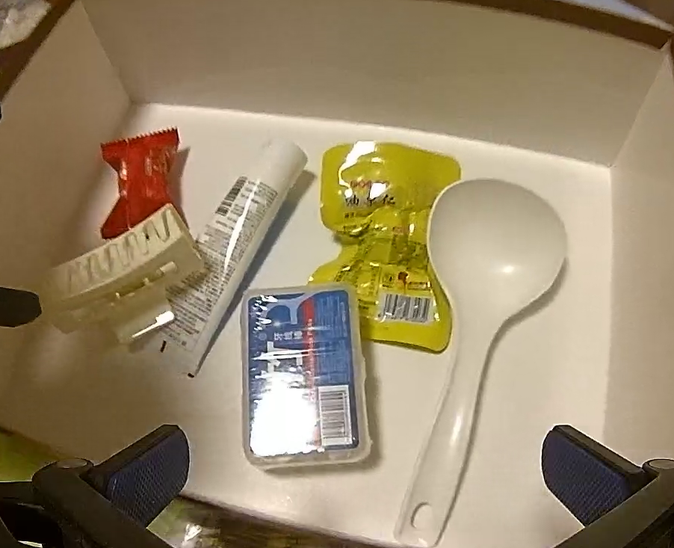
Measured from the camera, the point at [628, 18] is 0.228 meters away.
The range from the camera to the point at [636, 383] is 0.226 meters.
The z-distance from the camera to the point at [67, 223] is 0.333 meters.
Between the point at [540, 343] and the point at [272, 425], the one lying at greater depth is the point at [540, 343].
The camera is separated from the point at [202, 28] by 0.304 meters.
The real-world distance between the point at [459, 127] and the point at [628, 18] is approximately 0.129 meters.
